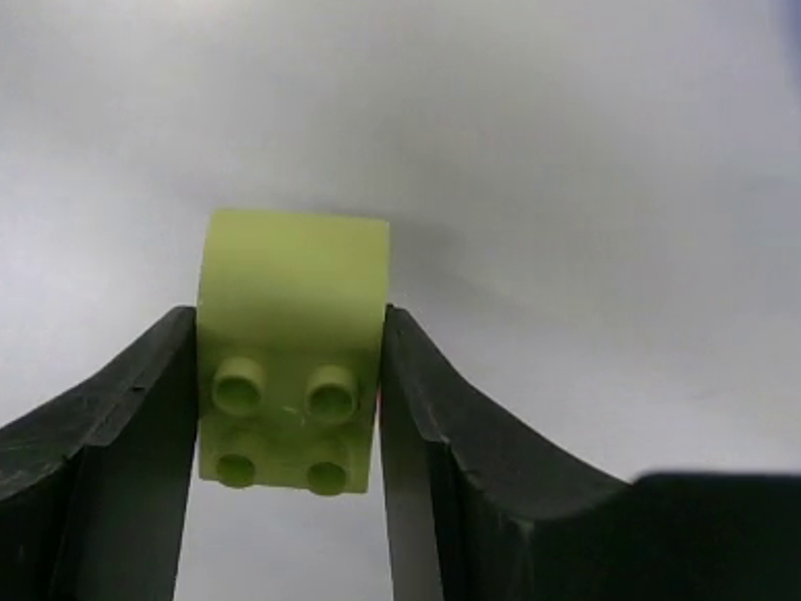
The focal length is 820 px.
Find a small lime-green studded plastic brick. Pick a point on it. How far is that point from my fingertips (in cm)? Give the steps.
Where the fingertips would meet: pixel (288, 328), depth ≈ 14.9 cm
Small lime-green studded plastic brick: pixel (294, 282), depth ≈ 13.1 cm
Ahead = object depth - fingertip depth = 13.1 - 14.9 = -1.8 cm
Right of the fingertips ≈ 0.2 cm
Down from the fingertips ≈ -1.0 cm
Distance = √(ahead² + right² + down²) = √((-1.8)² + 0.2² + (-1.0)²) = 2.1 cm
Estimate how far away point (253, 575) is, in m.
0.24
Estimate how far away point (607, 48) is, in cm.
21.2
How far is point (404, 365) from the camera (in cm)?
11.2
